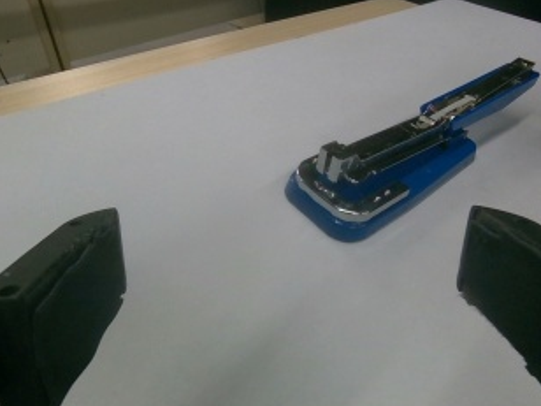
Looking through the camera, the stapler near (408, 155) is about two hundred twenty-two millimetres away.
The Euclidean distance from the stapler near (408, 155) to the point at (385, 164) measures nineteen millimetres.
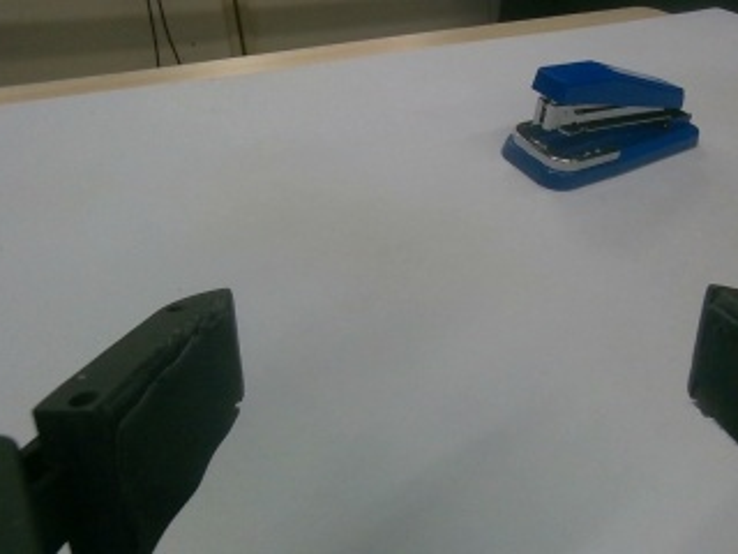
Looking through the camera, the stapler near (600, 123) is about two hundred eighty-one millimetres away.
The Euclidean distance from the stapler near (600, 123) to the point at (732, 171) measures ninety-four millimetres.
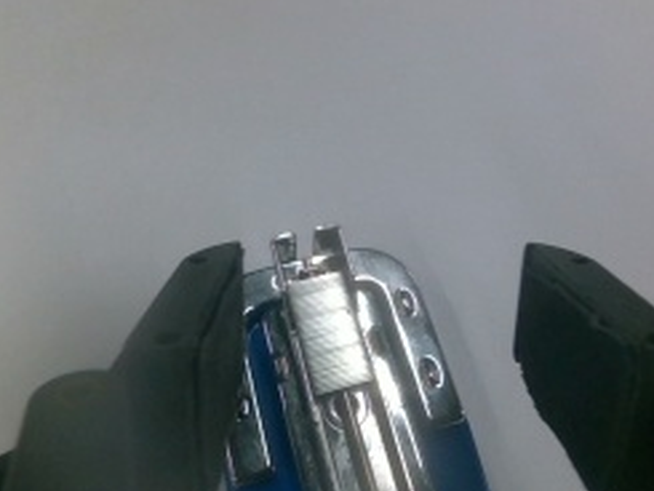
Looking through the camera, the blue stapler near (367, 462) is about one hundred ten millimetres away.
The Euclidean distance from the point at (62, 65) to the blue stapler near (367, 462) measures one hundred fifty-six millimetres.
